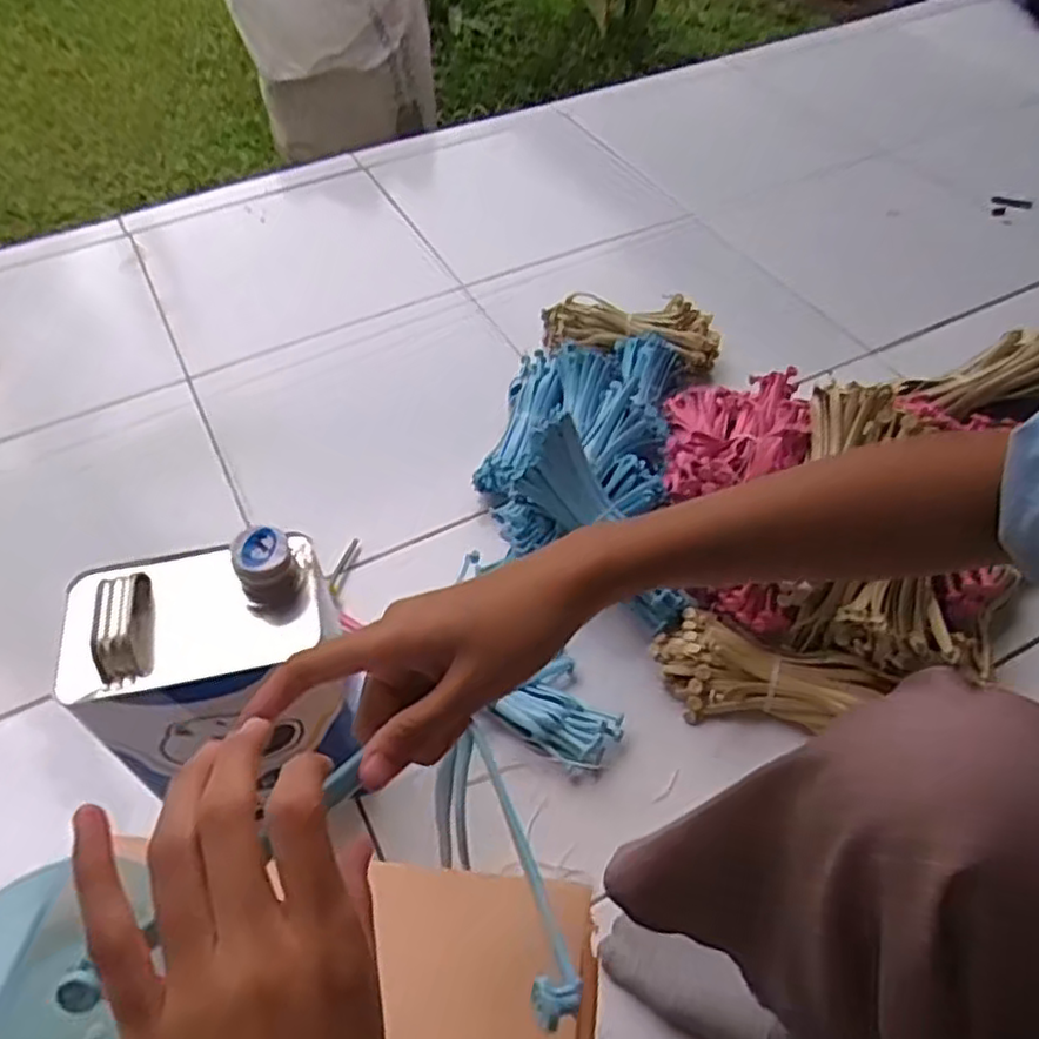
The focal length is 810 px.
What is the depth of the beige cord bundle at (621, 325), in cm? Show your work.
Edges: (542, 310), (720, 344)
Actual size ≈ 23.4 cm
Size in the image = √((720 − 542)² + (344 − 310)²) = 181 px
Depth = focal length × actual size ÷ size in the image = 810 × 23.4 ÷ 181 = 104.7 cm
